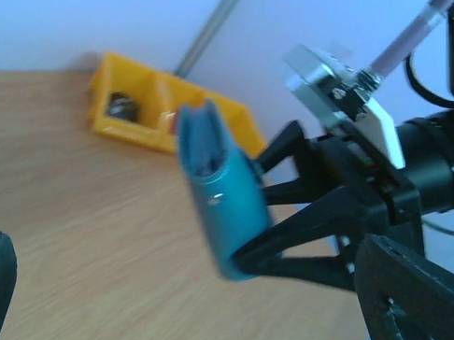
> I want to know the distance between the gripper fingertips and the card holder at <220, 193>. In millimeters, please.
approx 100 mm
